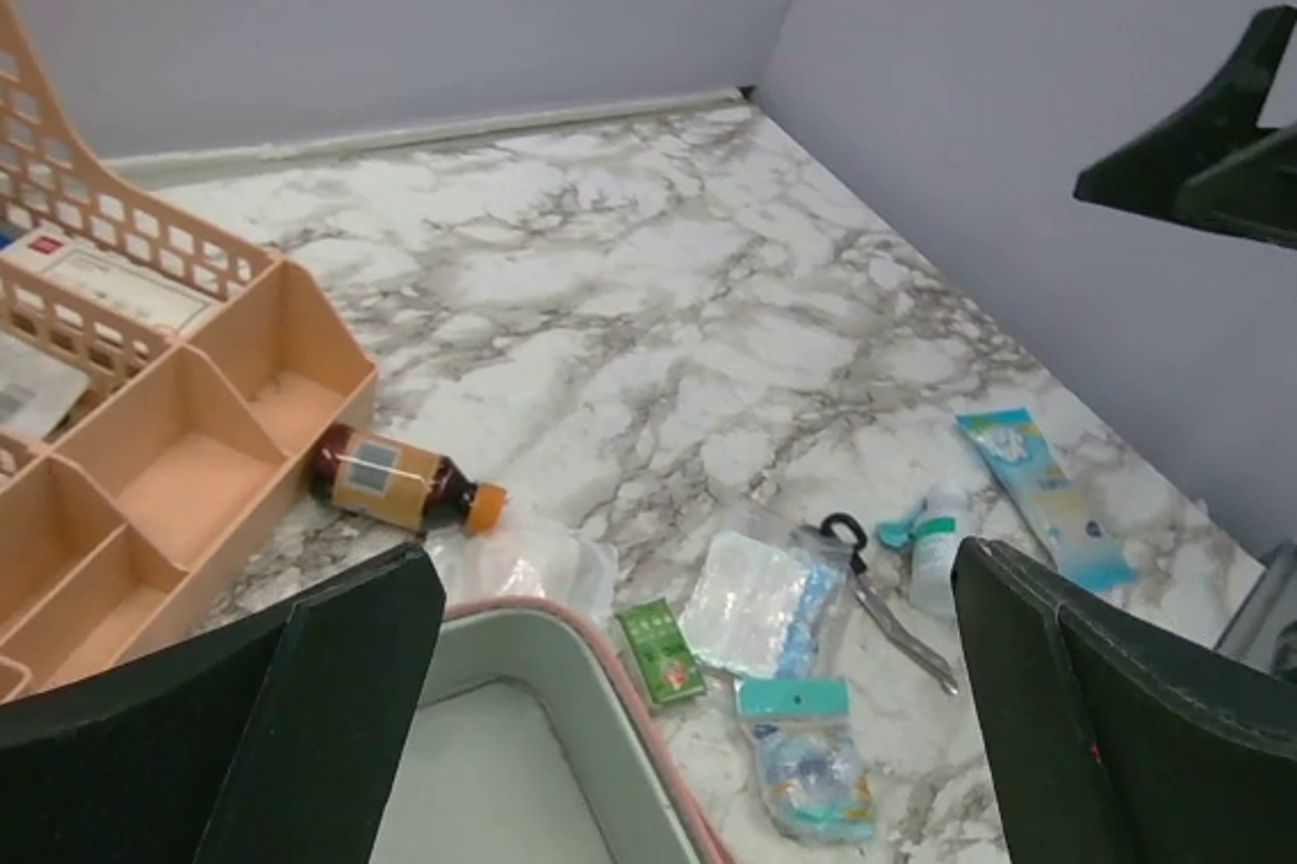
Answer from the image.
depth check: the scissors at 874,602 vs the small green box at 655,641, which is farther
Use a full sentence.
Measured from the camera, the farther of the scissors at 874,602 and the small green box at 655,641 is the scissors.

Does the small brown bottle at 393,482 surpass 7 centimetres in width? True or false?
False

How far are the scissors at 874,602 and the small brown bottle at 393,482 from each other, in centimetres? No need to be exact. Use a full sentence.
The segment joining the scissors at 874,602 and the small brown bottle at 393,482 has a length of 31 centimetres.

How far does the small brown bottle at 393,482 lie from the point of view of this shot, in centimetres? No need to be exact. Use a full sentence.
From the viewpoint of this photo, the small brown bottle at 393,482 is 48 centimetres away.

